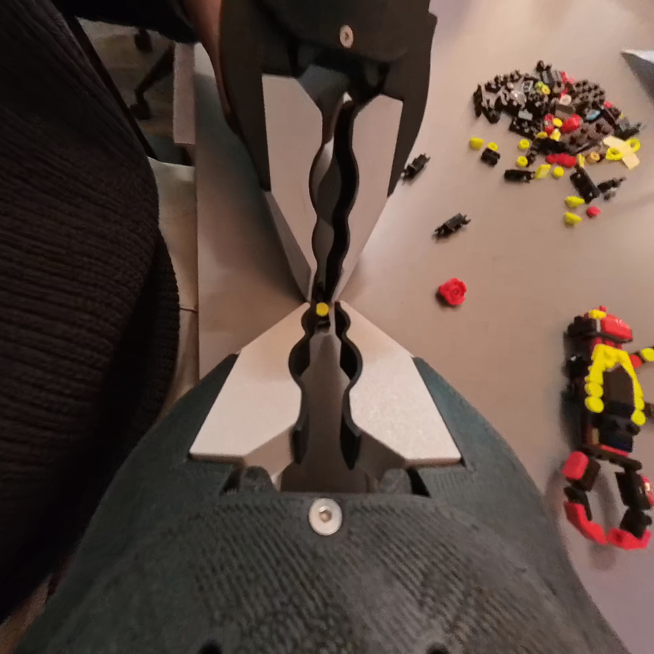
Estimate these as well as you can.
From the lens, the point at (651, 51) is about 29.4 cm away.
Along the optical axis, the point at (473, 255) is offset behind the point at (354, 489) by 5.1 cm.
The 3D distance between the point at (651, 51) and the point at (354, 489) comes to 52.9 cm.
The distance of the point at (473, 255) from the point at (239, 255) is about 15.9 cm.
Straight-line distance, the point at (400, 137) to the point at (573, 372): 17.3 cm.
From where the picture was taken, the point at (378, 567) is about 4.4 cm away.
